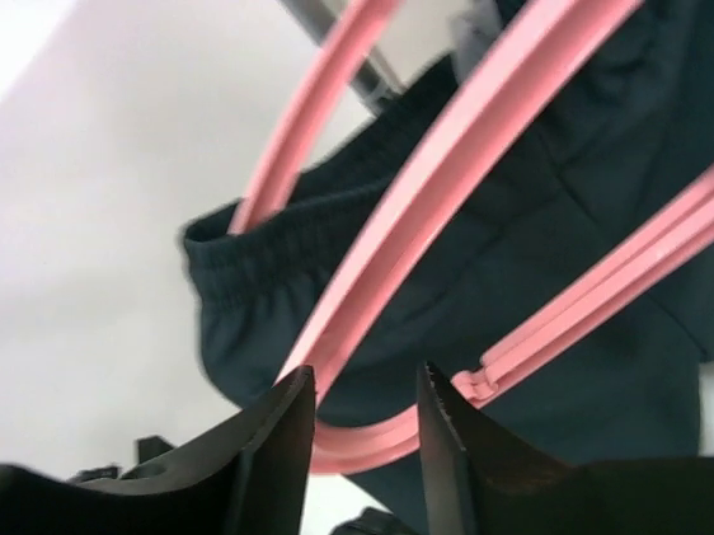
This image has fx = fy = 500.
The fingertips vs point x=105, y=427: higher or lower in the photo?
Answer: Higher.
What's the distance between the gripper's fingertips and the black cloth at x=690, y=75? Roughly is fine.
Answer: About 27 centimetres.
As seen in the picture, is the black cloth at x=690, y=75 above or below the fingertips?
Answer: Above.
